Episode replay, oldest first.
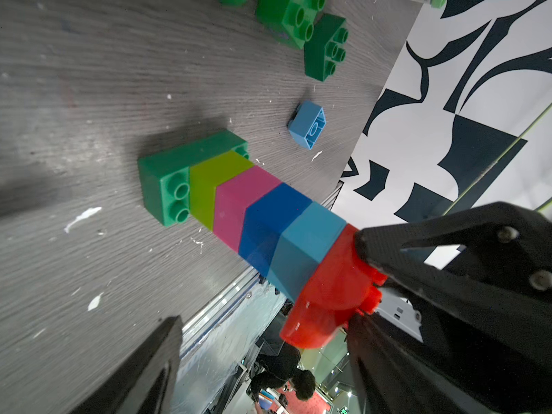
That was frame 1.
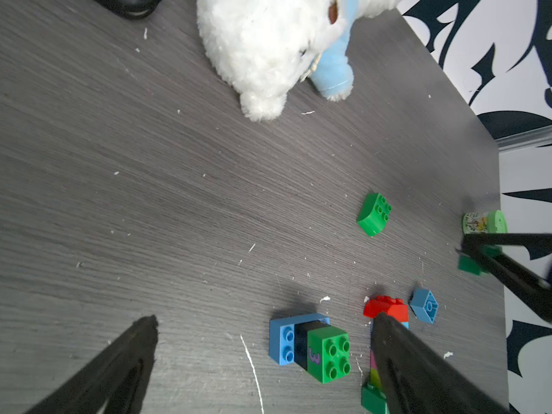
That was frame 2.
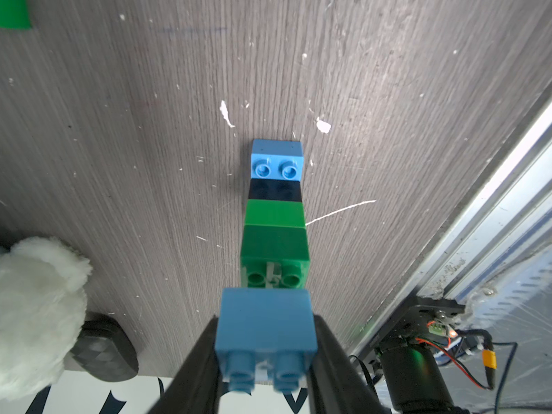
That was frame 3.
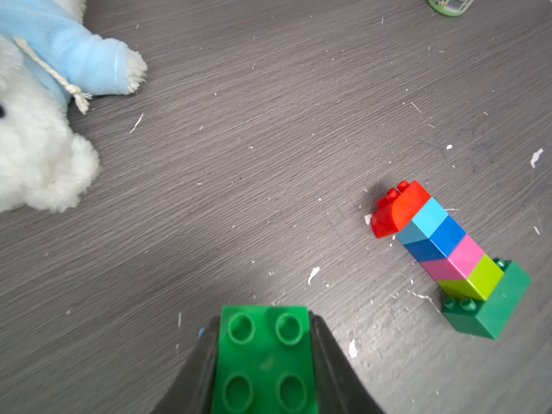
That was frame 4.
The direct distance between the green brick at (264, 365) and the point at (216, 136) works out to 0.20 m.
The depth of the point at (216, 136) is 0.23 m.
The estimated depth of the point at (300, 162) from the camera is 0.23 m.
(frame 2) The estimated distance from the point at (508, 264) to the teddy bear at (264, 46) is 0.29 m.
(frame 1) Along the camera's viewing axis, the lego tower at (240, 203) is 0.10 m out.
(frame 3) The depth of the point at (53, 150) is 0.15 m.
